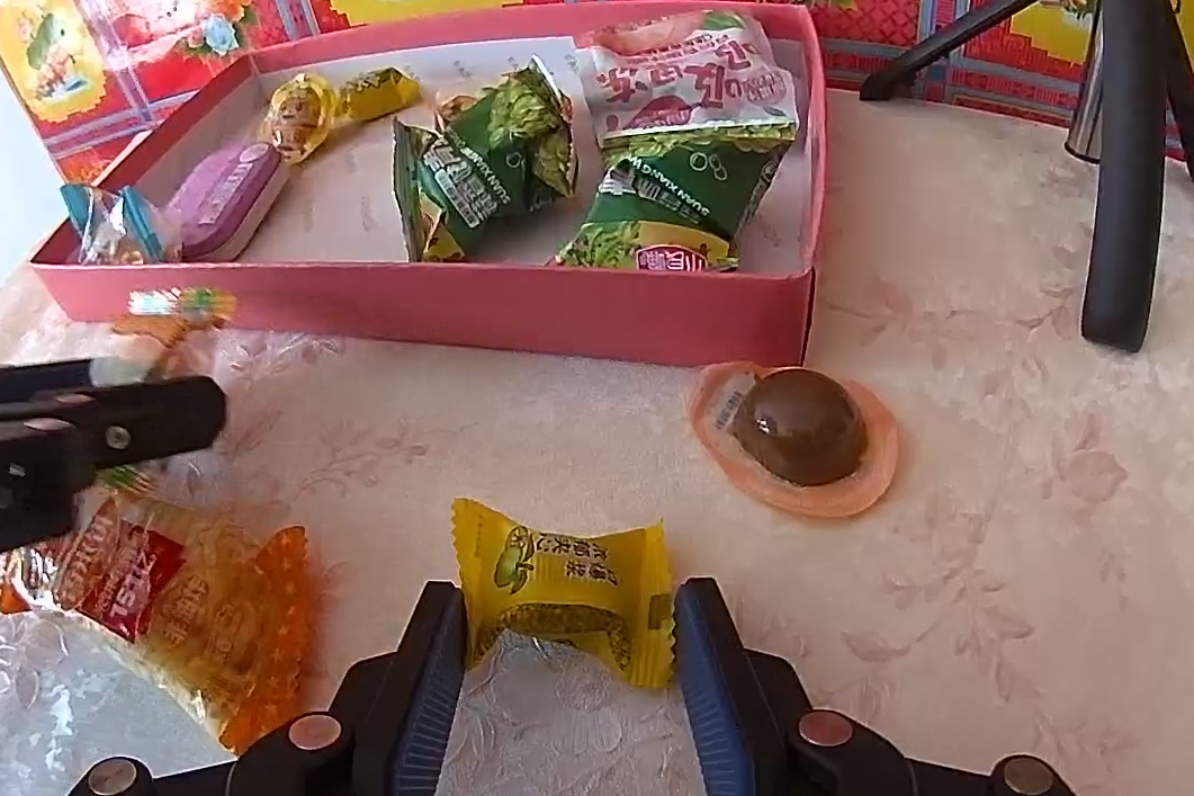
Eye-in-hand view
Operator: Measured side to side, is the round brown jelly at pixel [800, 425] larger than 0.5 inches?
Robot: Yes
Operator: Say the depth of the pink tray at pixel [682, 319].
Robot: 15.0 centimeters
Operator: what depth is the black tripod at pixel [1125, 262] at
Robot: 14.0 centimeters
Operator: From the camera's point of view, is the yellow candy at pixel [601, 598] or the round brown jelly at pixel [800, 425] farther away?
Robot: The round brown jelly
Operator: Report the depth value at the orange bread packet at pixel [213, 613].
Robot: 12.4 centimeters
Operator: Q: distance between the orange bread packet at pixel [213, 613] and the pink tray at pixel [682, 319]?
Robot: 11.9 centimeters
